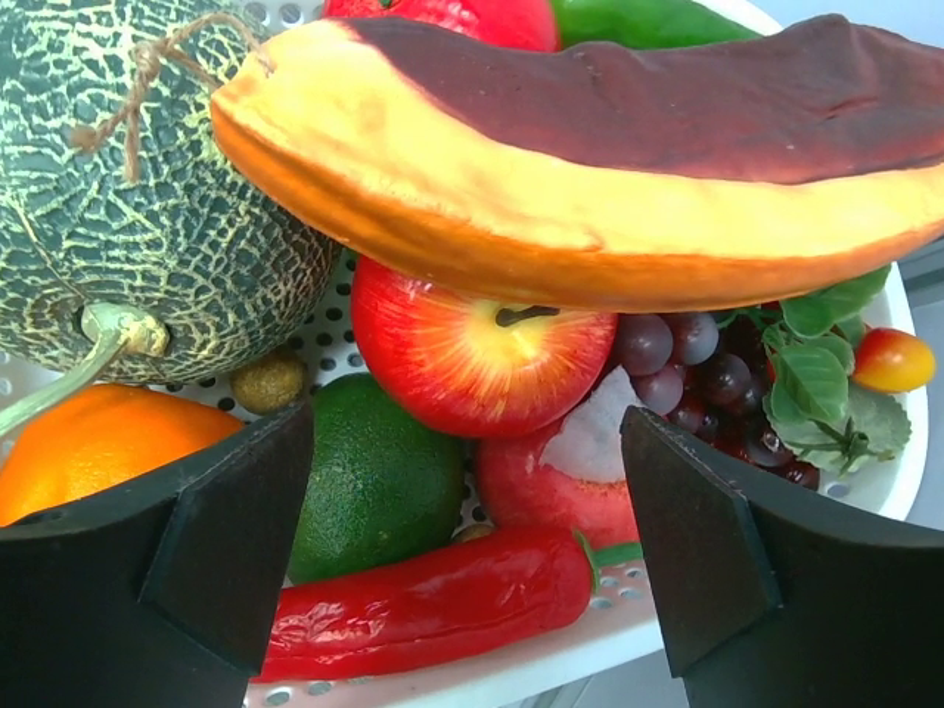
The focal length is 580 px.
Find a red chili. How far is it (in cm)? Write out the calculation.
Location: (460, 601)
Edges: (430, 553), (459, 658)
Span in the image = √((459 − 430)² + (658 − 553)²) = 109 px
True span ≈ 3.0 cm
Distance from the camera = focal length × true span ÷ span in the image = 580 × 3.0 ÷ 109 = 16.0 cm
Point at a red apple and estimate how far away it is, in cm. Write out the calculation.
Location: (477, 368)
Edges: (354, 333), (590, 387)
Span in the image = √((590 − 354)² + (387 − 333)²) = 242 px
True span ≈ 6.8 cm
Distance from the camera = focal length × true span ÷ span in the image = 580 × 6.8 ÷ 242 = 16.3 cm
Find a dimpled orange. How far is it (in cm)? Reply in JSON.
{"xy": [112, 434], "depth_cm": 15.7}
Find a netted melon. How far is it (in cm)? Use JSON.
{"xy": [185, 250], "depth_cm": 13.9}
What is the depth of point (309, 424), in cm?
15.0
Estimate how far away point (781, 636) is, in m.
0.073
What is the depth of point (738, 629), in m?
0.085
